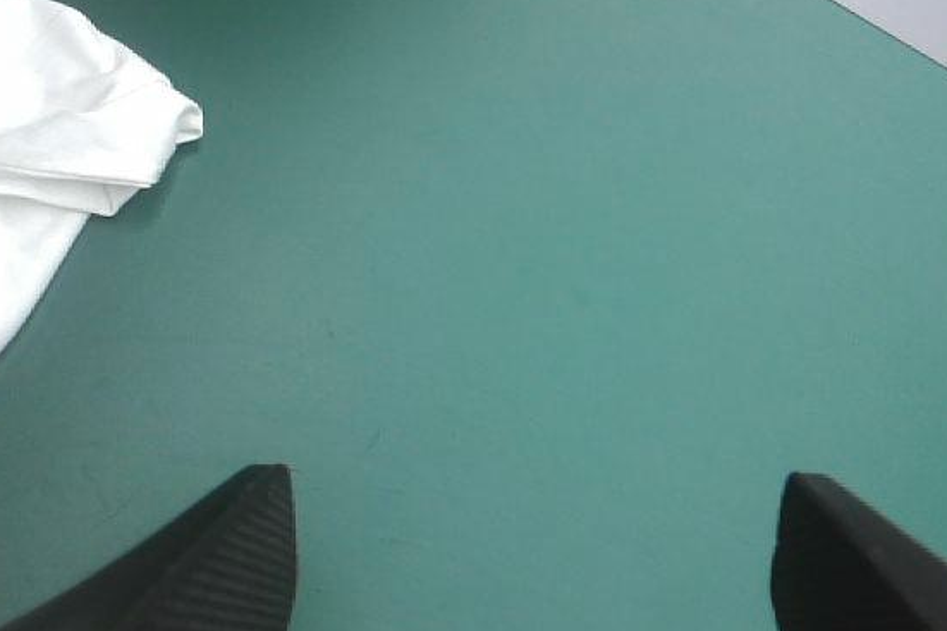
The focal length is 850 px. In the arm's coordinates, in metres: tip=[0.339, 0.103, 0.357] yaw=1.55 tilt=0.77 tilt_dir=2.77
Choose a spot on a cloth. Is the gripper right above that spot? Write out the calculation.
Cloth: pixel (85, 122)
Where the gripper would land: (320, 586)
Offset right in the picture: about -0.119 m
Offset up in the picture: about 0.180 m
Picture right, in the arm's axes = (cos(yaw), sin(yaw)) = (cos(1.55), sin(1.55)) = (0.021, 1.000)
Picture up, in the arm's axes = (-sin(yaw), cos(yaw)) = (-1.000, 0.021)
Move = offset right * picture right + offset up * picture up = -0.119 * (0.021, 1.000) + 0.180 * (-1.000, 0.021) = (-0.182, -0.115) m
Target = tip + move = (0.339, 0.103) + (-0.182, -0.115) = (0.157, -0.012) m
Distance to move = sqrt((-0.182)^2 + (-0.115)^2) = 0.215 m
Lined up (within 0.02 m)? 0.215 >= 0.02, so no
